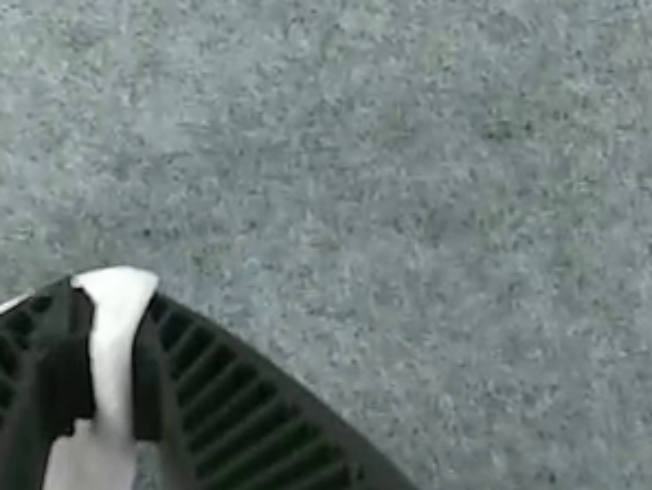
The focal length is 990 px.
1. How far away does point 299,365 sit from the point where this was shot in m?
0.229 m.
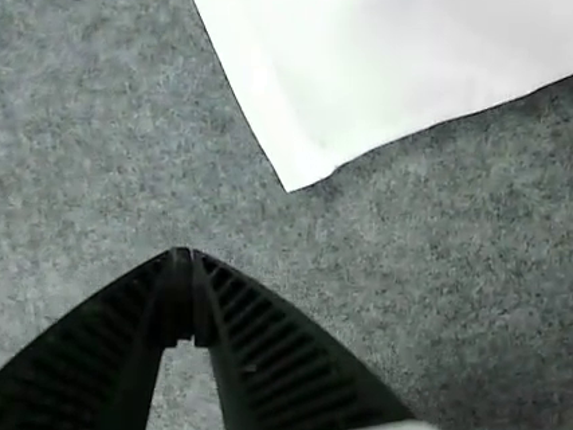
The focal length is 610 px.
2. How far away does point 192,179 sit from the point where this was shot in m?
0.234 m.
